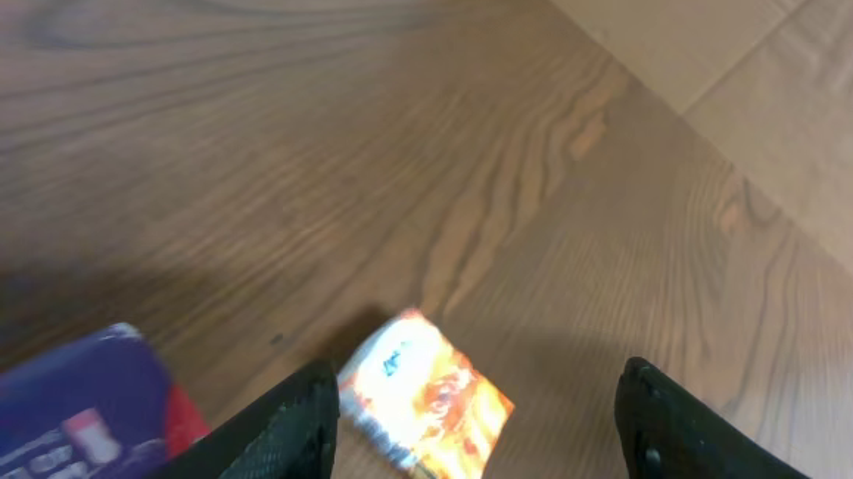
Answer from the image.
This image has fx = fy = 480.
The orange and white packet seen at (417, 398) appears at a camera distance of 20.7 cm.
